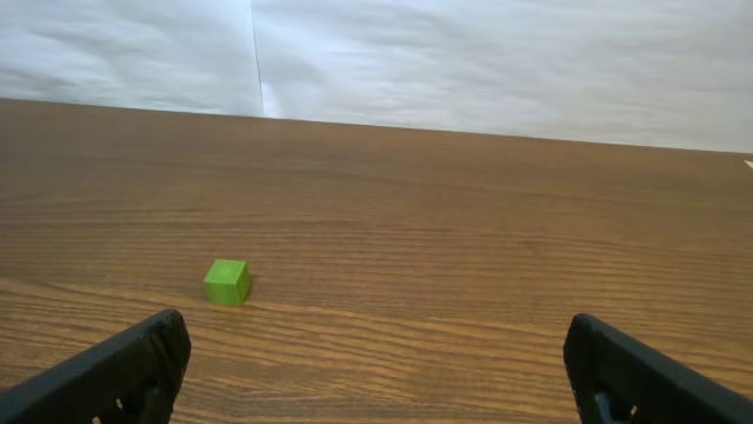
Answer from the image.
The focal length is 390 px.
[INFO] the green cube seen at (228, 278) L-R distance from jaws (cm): left by 12.2
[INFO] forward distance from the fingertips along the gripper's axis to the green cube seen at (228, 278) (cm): 17.6
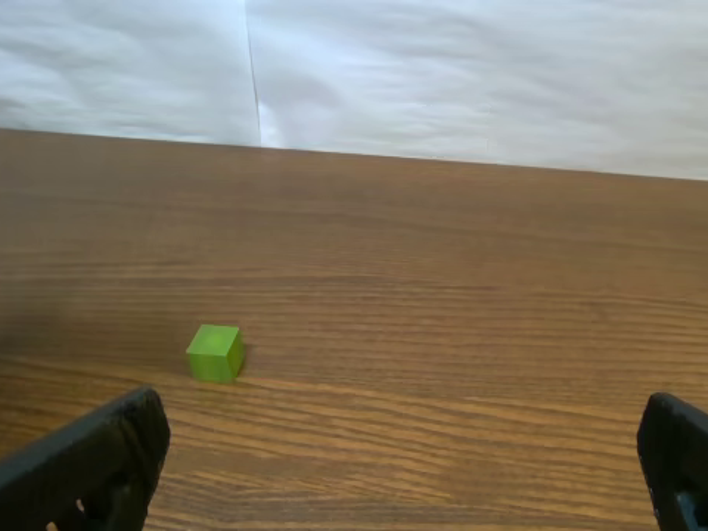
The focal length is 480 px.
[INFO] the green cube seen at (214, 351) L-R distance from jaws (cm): left by 12.4
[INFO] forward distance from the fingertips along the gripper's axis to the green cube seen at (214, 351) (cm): 17.4
